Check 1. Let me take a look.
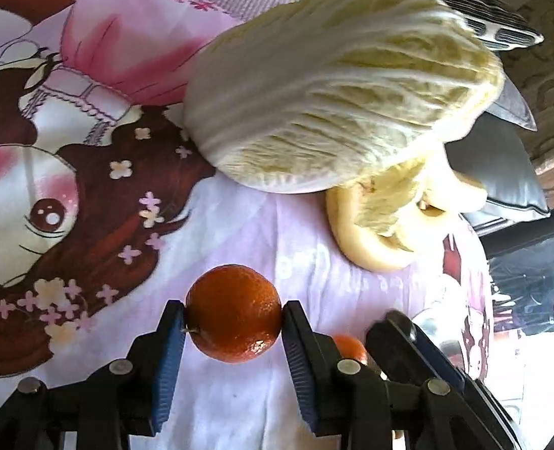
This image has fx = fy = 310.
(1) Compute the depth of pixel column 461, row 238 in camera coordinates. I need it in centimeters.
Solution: I'd estimate 48.0 centimeters.
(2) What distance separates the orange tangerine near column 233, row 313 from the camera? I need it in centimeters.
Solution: I'd say 10.7 centimeters.
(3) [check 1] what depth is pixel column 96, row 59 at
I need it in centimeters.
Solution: Around 16.4 centimeters.
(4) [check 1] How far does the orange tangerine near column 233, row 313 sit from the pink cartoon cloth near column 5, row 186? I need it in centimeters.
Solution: roughly 13.3 centimeters
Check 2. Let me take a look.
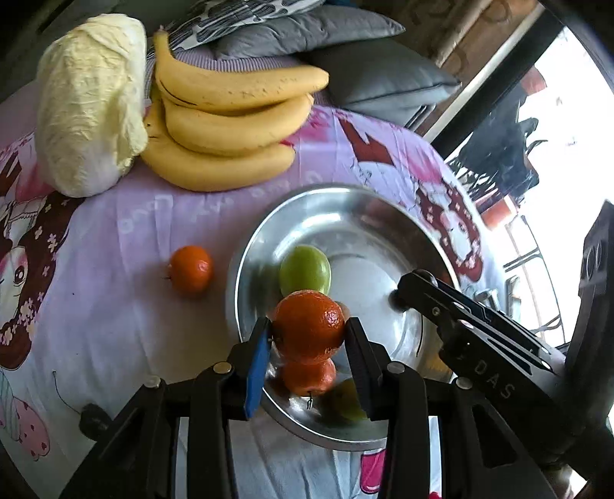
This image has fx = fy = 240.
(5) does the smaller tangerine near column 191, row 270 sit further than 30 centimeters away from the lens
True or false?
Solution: False
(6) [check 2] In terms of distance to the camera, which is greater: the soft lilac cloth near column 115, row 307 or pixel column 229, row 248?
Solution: Pixel column 229, row 248, I'd say.
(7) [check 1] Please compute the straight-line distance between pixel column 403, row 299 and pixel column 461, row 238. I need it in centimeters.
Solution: Close to 27.1 centimeters.
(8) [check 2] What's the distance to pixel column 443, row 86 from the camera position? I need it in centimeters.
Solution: Maybe 34.5 centimeters.
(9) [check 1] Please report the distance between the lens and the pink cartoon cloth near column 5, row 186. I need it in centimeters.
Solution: 11.3 centimeters.
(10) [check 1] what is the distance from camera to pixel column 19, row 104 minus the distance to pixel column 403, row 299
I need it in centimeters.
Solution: Around -18.0 centimeters, I think.
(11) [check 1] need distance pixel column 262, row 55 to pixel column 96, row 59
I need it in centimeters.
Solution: That's roughly 12.9 centimeters.
